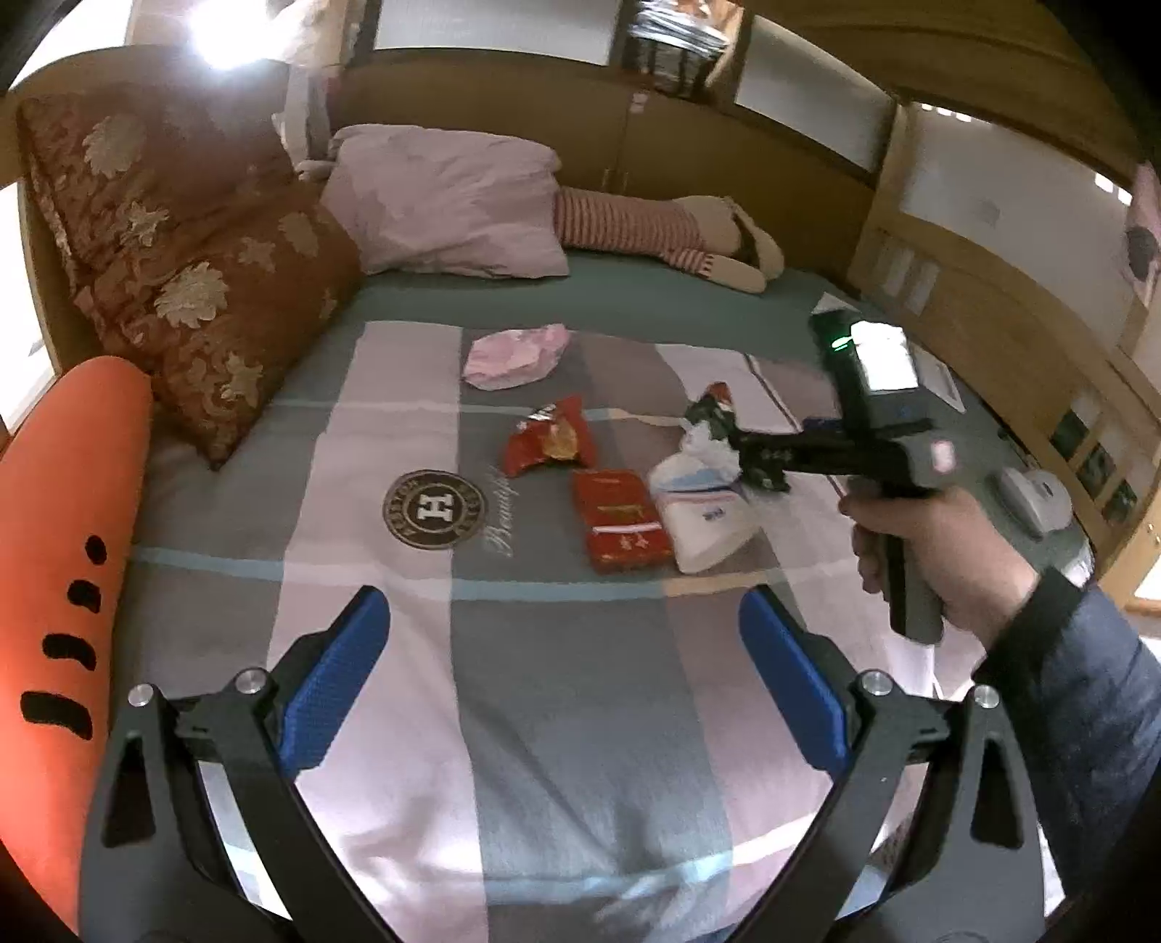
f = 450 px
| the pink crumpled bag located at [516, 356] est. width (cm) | 6 |
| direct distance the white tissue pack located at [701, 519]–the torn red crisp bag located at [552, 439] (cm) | 15 |
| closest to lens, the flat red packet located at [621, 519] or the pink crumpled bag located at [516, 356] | flat red packet |
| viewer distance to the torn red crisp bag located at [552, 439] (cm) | 39 |
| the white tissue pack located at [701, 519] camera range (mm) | 329 |
